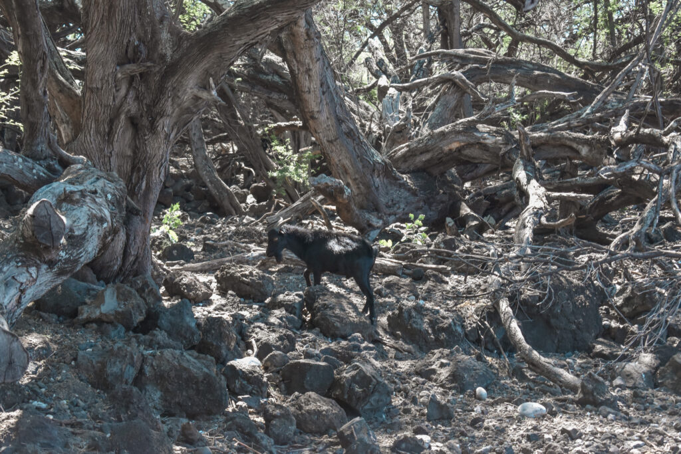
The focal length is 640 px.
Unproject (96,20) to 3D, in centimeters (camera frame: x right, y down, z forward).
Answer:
(-213, -180, 559)

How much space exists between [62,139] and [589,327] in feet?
18.7

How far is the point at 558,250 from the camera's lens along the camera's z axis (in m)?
4.80

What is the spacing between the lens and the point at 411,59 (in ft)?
36.6

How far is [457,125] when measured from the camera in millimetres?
9383

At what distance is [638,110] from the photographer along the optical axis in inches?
362

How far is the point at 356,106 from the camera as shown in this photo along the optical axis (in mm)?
10883

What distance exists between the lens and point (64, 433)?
126 inches

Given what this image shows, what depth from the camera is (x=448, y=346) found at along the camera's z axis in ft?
19.6

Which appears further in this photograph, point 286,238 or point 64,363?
point 286,238

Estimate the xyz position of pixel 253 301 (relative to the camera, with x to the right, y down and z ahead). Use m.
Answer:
(-0.87, 0.74, 6.39)

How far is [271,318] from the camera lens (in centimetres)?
579

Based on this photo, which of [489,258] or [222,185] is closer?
[489,258]

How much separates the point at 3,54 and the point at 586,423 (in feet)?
28.0

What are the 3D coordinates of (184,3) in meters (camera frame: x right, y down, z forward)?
(-2.44, -3.50, 10.05)

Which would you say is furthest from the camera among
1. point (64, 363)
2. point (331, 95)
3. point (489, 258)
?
point (331, 95)

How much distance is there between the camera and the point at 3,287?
3557 mm

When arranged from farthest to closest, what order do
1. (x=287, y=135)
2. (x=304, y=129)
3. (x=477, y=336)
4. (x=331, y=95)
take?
(x=287, y=135) > (x=304, y=129) > (x=331, y=95) > (x=477, y=336)

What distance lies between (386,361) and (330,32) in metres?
7.01

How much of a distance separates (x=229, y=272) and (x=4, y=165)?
2.40 m

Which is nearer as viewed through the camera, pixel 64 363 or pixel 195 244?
pixel 64 363

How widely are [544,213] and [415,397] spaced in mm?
3351

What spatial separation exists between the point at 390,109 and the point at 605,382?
21.7 ft
